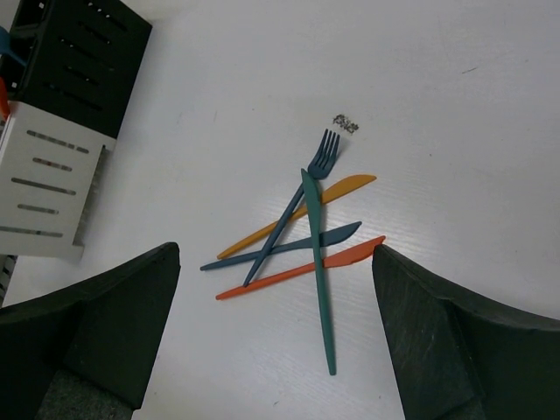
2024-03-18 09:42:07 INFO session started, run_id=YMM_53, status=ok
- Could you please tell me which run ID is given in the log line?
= YMM_53
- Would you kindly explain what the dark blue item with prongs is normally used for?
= It is normally used for picking up food and eating it.
- From the camera, how far is pixel (0, 208) (cm)?
= 41.6
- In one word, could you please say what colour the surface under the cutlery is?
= White
- camera to the dark blue fork near (283, 220) distance pls
Answer in cm.
= 34.0
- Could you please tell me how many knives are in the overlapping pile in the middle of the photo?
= Four knives
